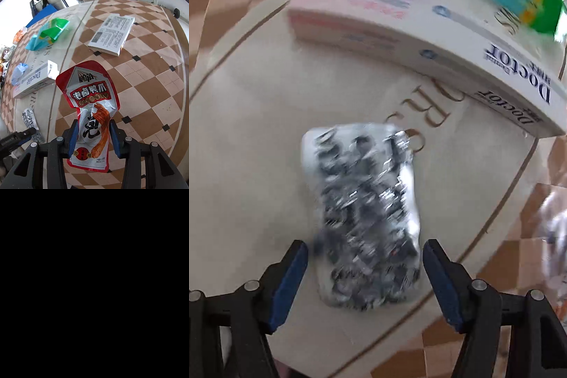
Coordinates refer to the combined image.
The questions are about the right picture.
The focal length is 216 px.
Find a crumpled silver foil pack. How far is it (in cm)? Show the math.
Position in the image: (363, 207)
Edge pixels: (317, 222), (418, 209)
Size in pixels = sqrt((418 - 317)^2 + (222 - 209)^2) = 102 px
Physical size: about 6.0 cm
Depth = focal length * physical size / size in pixels = 216 * 6.0 / 102 = 12.7 cm
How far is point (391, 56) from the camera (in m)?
0.125
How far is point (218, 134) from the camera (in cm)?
12.2
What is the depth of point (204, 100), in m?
0.119
